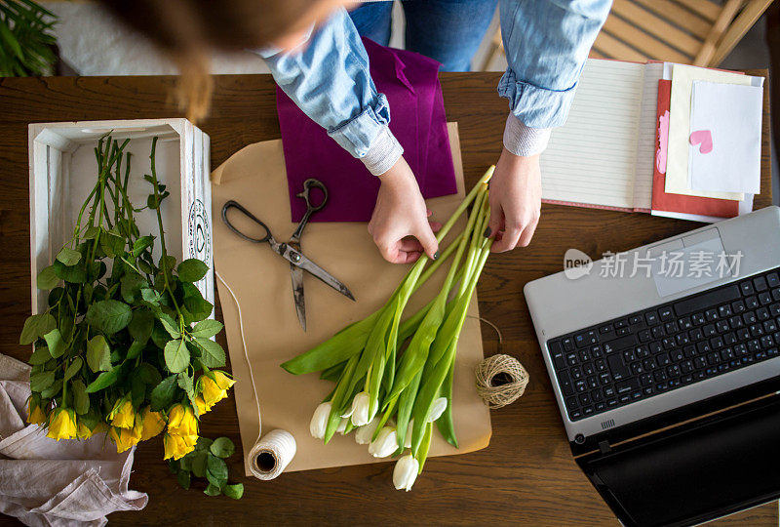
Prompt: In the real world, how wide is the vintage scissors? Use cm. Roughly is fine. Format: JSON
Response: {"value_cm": 11}

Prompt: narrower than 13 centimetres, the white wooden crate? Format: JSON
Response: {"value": false}

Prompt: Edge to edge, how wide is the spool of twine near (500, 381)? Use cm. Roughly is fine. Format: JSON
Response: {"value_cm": 7}

